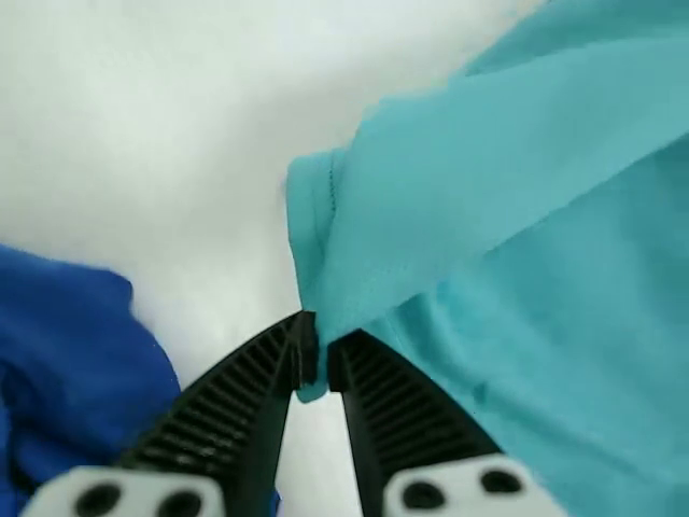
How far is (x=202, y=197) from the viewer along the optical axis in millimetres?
183

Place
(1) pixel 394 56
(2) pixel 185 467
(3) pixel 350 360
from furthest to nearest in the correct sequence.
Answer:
(1) pixel 394 56
(3) pixel 350 360
(2) pixel 185 467

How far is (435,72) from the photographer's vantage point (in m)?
0.163

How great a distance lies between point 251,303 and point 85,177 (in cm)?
7.8

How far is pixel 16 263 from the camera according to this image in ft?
0.617

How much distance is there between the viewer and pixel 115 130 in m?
0.177

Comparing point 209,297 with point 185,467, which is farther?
point 209,297

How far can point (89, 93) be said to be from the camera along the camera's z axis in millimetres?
174

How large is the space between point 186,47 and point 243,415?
0.131 metres

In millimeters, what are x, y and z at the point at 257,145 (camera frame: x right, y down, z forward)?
(-31, -40, 175)

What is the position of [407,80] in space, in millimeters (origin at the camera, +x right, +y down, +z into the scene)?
(22, -60, 165)

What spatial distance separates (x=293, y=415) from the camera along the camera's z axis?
210mm

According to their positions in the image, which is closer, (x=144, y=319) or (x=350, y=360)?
(x=350, y=360)

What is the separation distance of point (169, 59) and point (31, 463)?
0.547 feet

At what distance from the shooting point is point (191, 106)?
0.173 meters

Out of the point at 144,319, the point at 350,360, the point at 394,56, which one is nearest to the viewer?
the point at 350,360

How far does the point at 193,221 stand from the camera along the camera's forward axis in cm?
18.6

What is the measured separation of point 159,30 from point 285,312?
0.111m

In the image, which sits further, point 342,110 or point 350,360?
point 342,110

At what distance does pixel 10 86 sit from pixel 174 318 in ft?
0.340

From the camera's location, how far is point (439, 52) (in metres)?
0.161

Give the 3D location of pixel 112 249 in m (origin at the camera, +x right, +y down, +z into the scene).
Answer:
(-0.091, -0.003, 0.192)

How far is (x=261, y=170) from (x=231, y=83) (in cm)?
3.1
